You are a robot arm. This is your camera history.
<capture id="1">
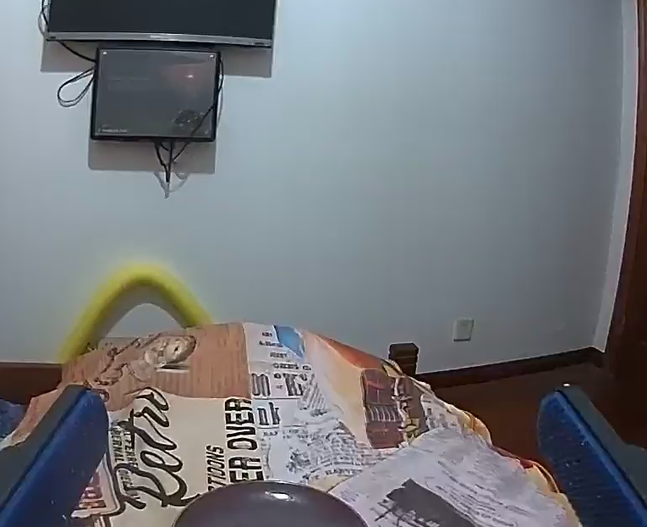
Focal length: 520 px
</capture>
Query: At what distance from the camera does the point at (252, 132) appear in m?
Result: 1.66 meters
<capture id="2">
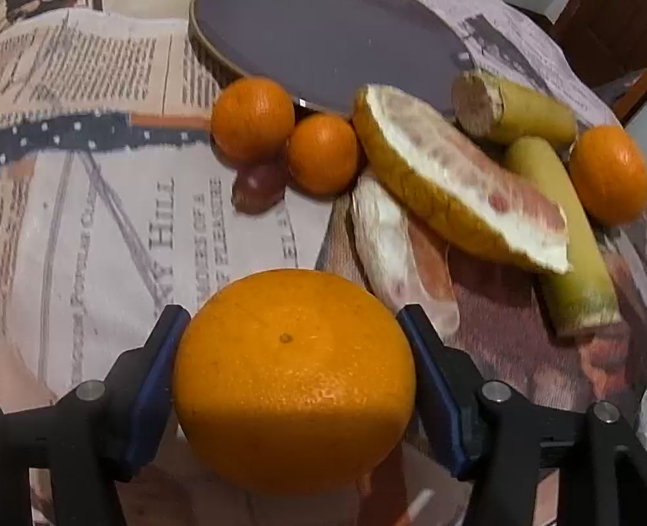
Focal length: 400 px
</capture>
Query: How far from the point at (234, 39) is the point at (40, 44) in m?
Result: 0.12 meters
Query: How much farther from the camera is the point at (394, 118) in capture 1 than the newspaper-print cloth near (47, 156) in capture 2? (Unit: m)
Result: 1.67 meters
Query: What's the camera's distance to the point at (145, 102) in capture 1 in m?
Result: 1.46 meters
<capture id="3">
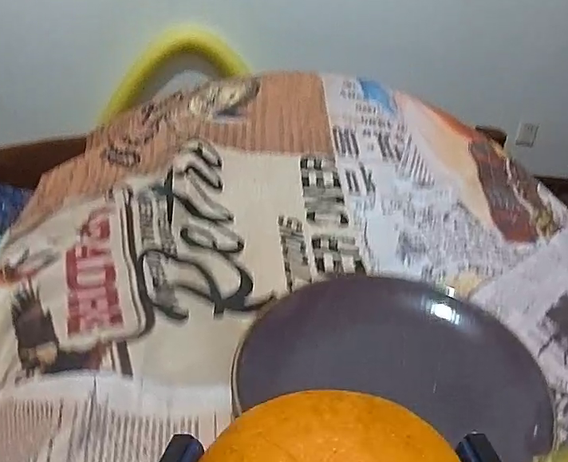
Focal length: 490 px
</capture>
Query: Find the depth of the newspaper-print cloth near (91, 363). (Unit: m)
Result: 0.26 meters
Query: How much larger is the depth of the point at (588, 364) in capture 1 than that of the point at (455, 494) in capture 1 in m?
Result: 1.82 meters
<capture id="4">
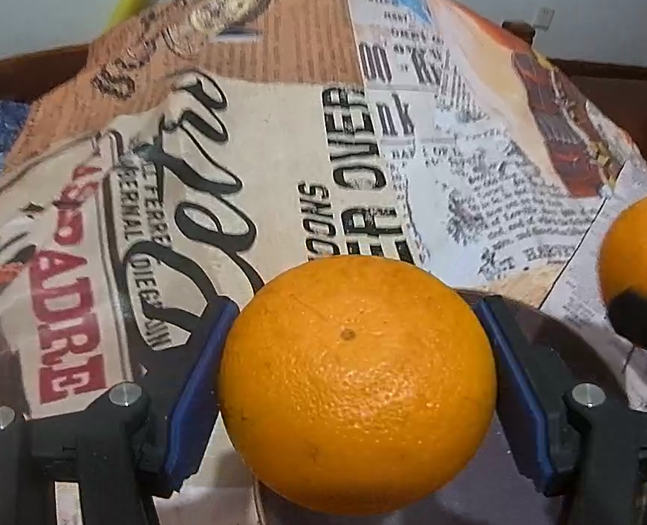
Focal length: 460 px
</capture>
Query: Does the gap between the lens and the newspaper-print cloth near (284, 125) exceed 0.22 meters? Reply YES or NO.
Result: YES
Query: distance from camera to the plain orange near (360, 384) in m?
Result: 0.08 meters
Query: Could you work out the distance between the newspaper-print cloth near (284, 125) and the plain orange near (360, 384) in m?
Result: 0.32 meters
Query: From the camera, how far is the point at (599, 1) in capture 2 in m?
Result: 1.41 meters
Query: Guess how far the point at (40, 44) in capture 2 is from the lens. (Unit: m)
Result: 0.16 meters
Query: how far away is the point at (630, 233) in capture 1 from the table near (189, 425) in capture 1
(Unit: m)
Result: 2.22 meters
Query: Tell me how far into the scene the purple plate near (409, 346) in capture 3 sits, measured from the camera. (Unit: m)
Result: 0.31 meters
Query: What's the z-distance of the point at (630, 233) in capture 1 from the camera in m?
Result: 2.15 meters
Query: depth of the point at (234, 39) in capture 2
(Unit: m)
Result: 0.20 meters
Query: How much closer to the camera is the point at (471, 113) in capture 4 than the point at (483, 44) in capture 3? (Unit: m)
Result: 1.10 meters
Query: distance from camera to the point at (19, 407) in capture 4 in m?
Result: 0.19 meters
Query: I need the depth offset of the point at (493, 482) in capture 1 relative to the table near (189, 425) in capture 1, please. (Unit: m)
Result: -0.10 meters
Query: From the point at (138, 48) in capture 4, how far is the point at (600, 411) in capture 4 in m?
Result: 0.52 meters
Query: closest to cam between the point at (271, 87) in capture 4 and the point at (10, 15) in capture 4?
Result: the point at (271, 87) in capture 4
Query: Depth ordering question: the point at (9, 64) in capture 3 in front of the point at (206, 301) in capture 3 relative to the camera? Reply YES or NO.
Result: NO
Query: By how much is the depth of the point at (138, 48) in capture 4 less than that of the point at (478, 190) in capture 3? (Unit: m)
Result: 0.10 meters
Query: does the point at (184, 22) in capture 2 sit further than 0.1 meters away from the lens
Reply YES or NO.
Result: YES
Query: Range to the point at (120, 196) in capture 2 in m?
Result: 0.14 meters
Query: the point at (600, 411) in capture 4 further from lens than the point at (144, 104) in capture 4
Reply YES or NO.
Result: NO
